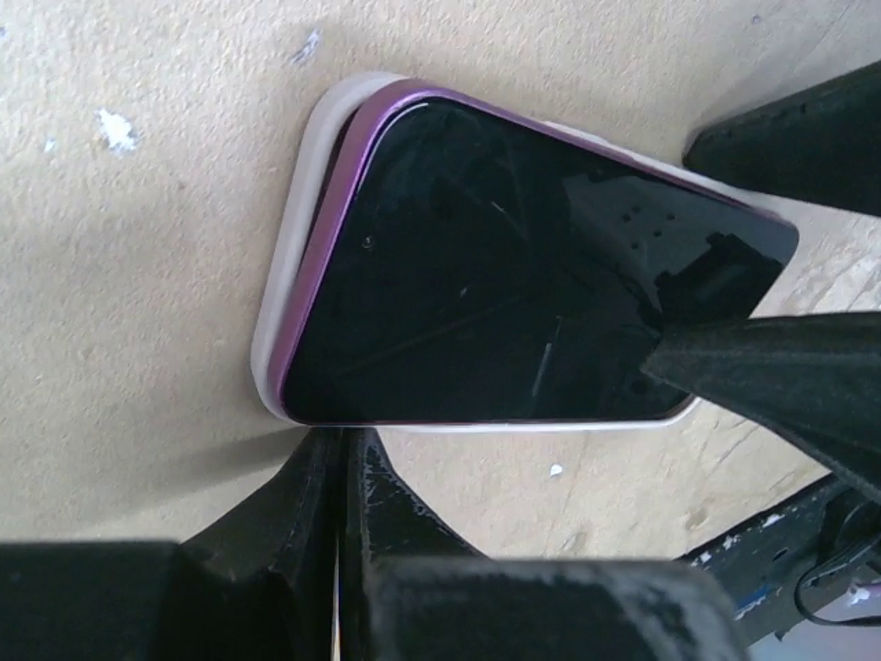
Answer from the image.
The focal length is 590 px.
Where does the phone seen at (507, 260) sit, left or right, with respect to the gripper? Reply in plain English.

My answer: right.

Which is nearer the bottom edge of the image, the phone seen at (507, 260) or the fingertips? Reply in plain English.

The fingertips are nearer the bottom of the image than the phone seen at (507, 260).

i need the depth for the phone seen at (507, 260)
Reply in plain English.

Depth: 12.7 cm.

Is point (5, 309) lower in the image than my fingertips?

No.

